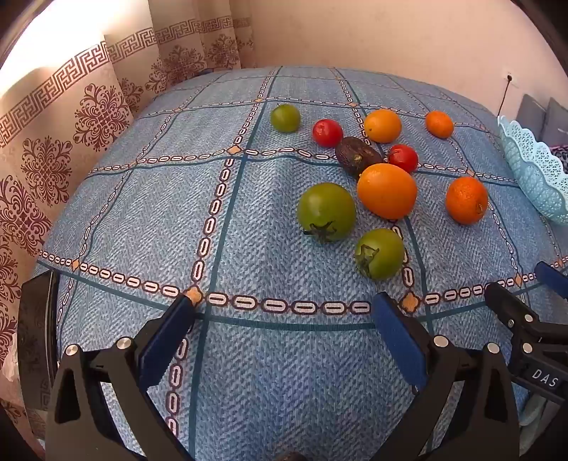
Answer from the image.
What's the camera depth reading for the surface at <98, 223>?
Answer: 14.8 cm.
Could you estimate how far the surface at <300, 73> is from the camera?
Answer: 34.0 cm.
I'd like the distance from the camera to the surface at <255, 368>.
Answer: 9.2 cm.
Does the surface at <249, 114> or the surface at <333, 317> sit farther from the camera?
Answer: The surface at <249, 114>.
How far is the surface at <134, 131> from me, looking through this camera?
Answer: 24.3 cm.
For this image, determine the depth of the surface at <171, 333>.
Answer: 8.0 cm.
